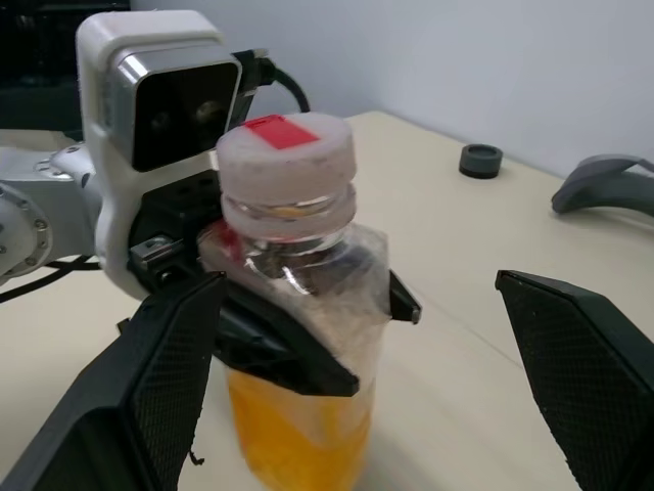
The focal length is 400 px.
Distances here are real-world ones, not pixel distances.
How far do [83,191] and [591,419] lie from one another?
0.665ft

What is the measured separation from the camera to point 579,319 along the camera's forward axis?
7.1cm

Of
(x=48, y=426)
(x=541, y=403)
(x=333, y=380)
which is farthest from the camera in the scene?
(x=333, y=380)

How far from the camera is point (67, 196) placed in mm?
189

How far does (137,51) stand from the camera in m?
0.121

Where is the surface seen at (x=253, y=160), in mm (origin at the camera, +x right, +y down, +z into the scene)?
(-18, -24, 109)

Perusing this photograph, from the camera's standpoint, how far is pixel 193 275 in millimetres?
140

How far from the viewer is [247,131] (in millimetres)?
126

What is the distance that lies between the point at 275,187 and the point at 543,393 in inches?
3.11

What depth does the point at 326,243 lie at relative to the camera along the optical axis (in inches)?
4.66

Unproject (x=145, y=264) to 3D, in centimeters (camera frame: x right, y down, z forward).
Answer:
(-6.2, 0.6, 14.1)

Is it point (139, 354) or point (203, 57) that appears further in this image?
point (203, 57)

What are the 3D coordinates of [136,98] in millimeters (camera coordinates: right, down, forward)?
(-55, -45, 119)

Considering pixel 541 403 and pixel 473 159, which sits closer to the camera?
pixel 541 403

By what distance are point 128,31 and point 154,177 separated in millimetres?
51

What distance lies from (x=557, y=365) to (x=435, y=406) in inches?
9.27

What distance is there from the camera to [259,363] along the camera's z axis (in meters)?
0.121

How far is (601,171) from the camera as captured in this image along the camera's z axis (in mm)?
451

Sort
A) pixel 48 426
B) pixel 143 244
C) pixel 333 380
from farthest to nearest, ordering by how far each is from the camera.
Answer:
pixel 143 244
pixel 333 380
pixel 48 426

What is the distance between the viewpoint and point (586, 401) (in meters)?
0.069

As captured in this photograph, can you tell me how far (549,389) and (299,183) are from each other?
74 mm

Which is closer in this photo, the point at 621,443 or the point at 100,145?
the point at 621,443

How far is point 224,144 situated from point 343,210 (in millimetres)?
41
